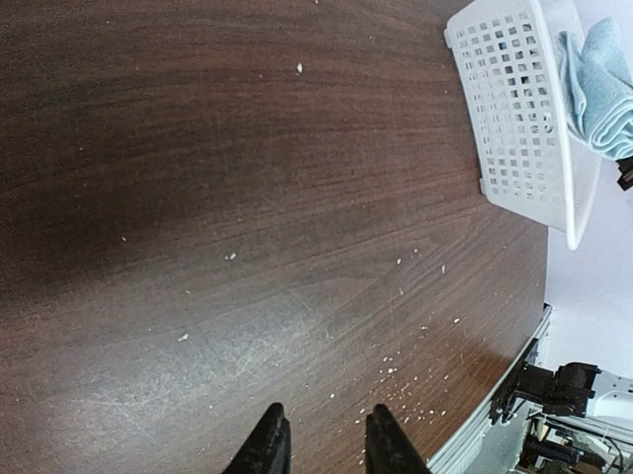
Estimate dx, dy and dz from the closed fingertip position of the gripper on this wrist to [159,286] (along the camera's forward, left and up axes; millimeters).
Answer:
(48, 78, 35)

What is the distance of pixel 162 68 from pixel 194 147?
0.139 feet

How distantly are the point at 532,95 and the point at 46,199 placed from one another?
1.057ft

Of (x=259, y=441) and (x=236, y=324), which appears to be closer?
(x=259, y=441)

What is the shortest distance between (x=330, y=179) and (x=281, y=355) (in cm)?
10.9

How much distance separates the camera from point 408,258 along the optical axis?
252mm

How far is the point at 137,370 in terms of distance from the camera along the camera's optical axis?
13.6 centimetres

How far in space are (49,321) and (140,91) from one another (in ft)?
0.360

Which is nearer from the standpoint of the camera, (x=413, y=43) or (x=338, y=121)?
(x=338, y=121)

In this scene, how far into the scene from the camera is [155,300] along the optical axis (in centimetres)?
14.0

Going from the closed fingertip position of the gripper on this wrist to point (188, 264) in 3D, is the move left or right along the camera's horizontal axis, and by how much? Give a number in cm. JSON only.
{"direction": "left", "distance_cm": 6.6}

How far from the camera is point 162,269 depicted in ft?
0.462

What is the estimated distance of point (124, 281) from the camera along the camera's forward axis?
0.425 feet

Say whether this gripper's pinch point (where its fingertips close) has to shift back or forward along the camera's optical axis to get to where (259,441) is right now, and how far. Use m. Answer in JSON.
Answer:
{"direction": "back", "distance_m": 0.023}

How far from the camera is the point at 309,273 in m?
0.194

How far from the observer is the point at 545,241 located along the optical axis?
1.717ft

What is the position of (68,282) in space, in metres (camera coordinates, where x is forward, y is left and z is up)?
(0.113, 0.110, -0.015)

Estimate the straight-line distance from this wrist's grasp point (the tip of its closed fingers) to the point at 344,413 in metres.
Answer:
0.154

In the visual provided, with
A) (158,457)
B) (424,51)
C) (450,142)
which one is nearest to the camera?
(158,457)

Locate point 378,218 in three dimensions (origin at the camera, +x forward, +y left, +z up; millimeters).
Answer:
(226, -37, 20)

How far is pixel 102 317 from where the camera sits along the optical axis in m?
0.124

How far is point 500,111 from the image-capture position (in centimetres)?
25.4

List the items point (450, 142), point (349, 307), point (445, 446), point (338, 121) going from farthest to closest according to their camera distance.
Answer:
point (445, 446), point (450, 142), point (349, 307), point (338, 121)

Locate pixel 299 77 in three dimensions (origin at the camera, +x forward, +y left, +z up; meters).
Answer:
(0.174, 0.015, 0.097)

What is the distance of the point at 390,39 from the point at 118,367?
27.4 centimetres

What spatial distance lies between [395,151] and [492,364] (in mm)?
353

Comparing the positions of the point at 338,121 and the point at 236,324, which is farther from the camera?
the point at 338,121
